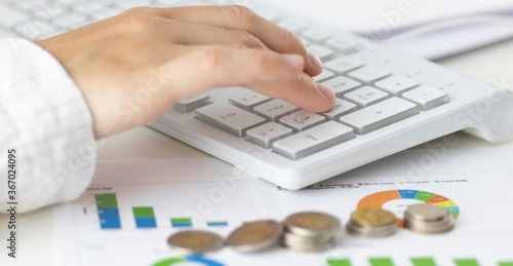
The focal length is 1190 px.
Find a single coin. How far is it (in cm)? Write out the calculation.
Position in the image: (195, 241)
Opposite edges: (167, 240), (223, 242)
Span in the image = sqrt((223 - 167)^2 + (242 - 240)^2) = 56 px
Actual span ≈ 2.2 cm
Depth = focal length * actual span / span in the image = 1190 * 2.2 / 56 = 46.8 cm
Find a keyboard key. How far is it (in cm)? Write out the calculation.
Position in the image: (380, 115)
Opposite edges: (344, 123), (416, 105)
Span in the image = sqrt((416 - 344)^2 + (123 - 105)^2) = 74 px
Actual span ≈ 3.3 cm
Depth = focal length * actual span / span in the image = 1190 * 3.3 / 74 = 53.1 cm
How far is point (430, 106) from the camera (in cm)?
54.1
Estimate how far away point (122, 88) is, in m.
0.492
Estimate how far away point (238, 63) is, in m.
0.495
